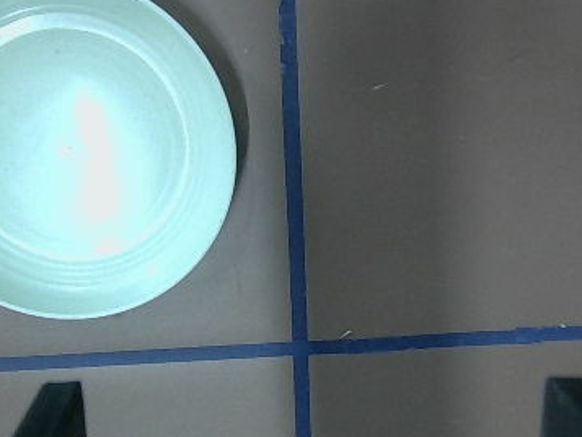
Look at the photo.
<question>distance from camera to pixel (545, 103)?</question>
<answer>roughly 450 millimeters</answer>
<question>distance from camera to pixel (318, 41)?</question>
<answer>roughly 435 millimeters</answer>
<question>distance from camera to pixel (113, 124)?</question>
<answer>roughly 438 millimeters</answer>
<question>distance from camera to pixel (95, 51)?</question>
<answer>roughly 425 millimeters</answer>
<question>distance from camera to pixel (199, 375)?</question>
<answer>roughly 492 millimeters</answer>
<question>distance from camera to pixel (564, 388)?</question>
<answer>roughly 139 millimeters</answer>
